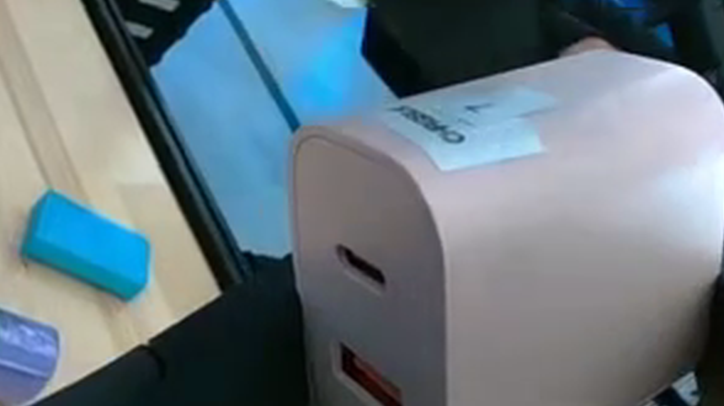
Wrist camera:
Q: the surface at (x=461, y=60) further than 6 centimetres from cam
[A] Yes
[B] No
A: A
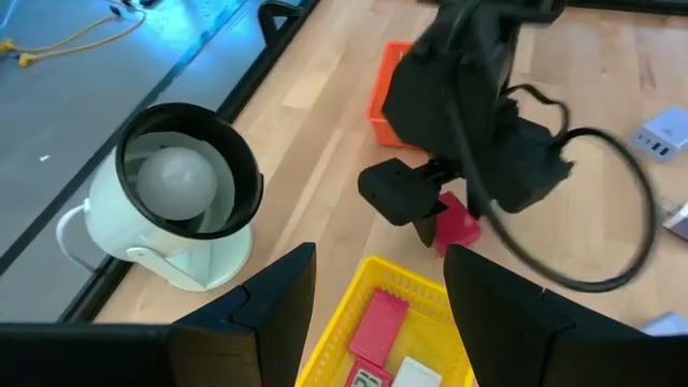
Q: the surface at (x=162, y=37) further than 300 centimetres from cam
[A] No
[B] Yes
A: A
